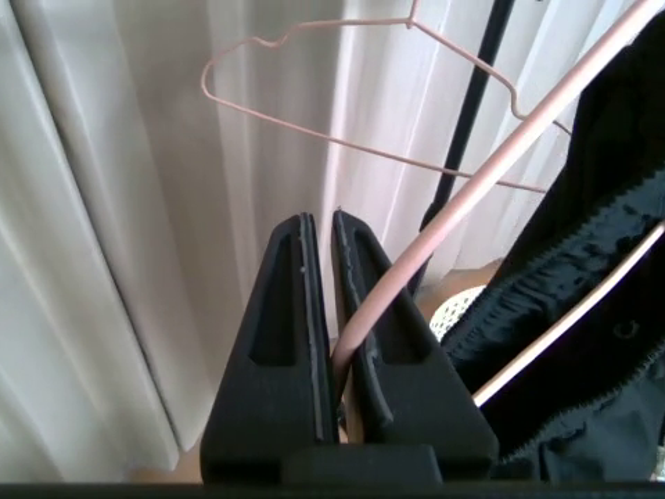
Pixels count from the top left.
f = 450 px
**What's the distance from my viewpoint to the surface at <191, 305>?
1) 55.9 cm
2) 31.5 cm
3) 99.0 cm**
3)

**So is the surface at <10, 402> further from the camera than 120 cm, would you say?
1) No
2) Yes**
1)

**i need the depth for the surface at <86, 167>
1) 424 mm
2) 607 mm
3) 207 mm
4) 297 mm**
2)

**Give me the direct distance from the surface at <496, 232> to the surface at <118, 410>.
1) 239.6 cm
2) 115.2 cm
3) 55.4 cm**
2)

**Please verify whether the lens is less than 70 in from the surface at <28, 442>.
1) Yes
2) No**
1)

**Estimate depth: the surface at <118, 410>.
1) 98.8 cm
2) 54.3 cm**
1)

